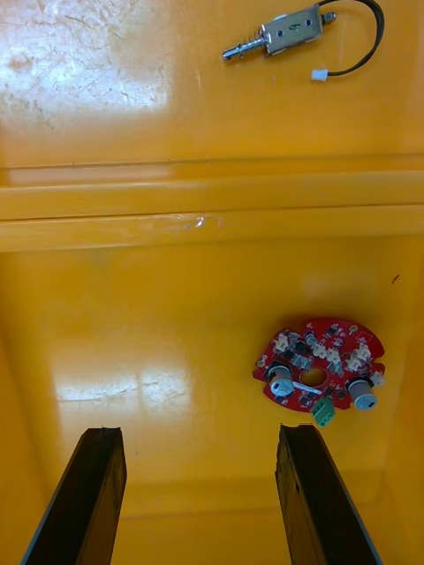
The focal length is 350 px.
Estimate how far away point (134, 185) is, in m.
0.153
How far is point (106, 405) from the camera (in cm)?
26.9
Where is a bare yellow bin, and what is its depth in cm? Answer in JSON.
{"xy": [150, 221], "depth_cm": 15.8}
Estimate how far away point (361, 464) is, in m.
0.299
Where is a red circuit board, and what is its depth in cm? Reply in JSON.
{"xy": [344, 354], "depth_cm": 24.5}
